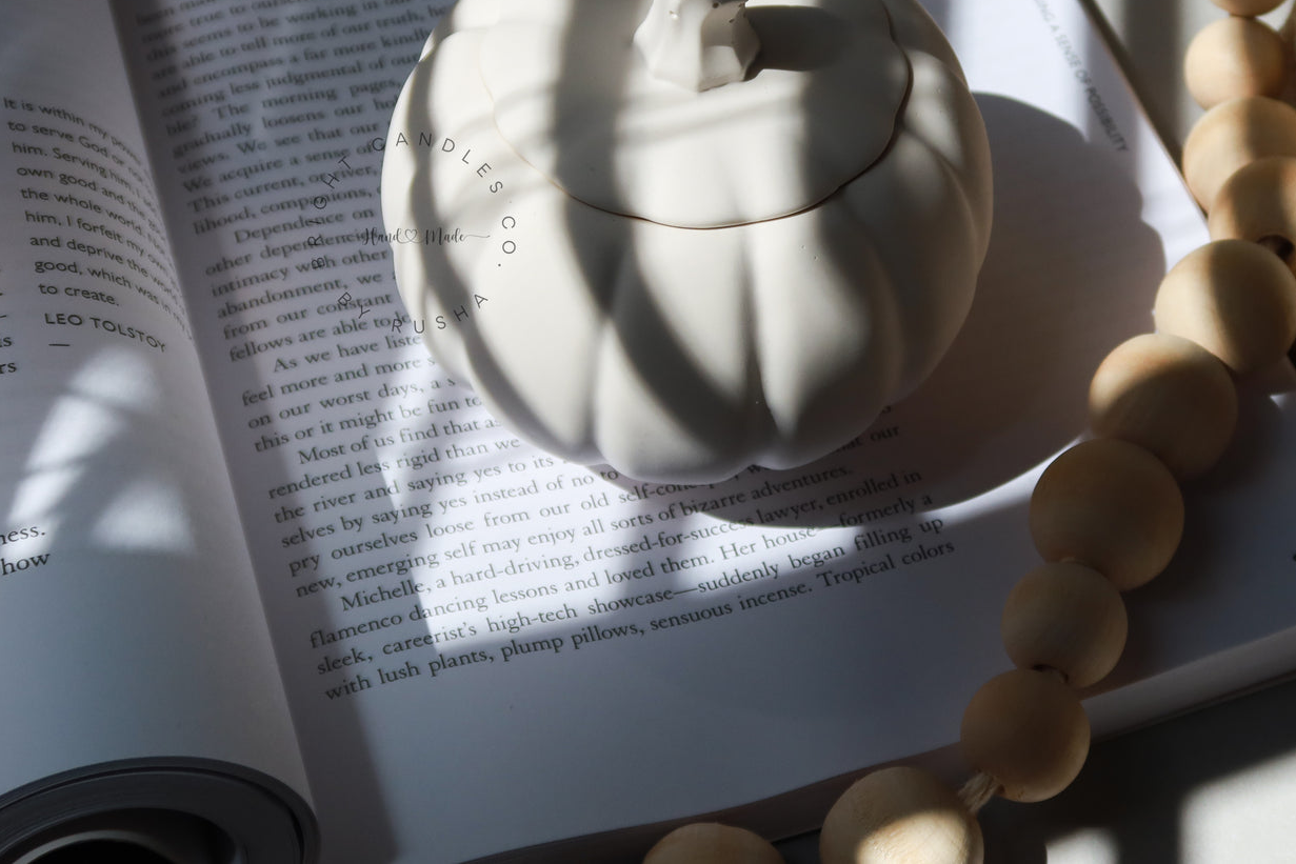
### Estimate depth: the round wooden bead @ (1109, 510). Answer in cm.
around 31.9 centimetres

### Estimate, in the real 3D scene, the distance from the pumpkin jar lid @ (692, 67) to the round wooden bead @ (1109, 510). Answer in cm.
around 9.8 centimetres

### If I'm looking through this camera, how far away is the pumpkin jewellery box @ (688, 194) in cm?
around 30.0 centimetres

### Let me know the depth of the pumpkin jar lid @ (692, 67). Answer in cm.
around 30.1 centimetres

### what depth is the light wood bead @ (1231, 303) at
Answer in cm.
around 34.0 centimetres

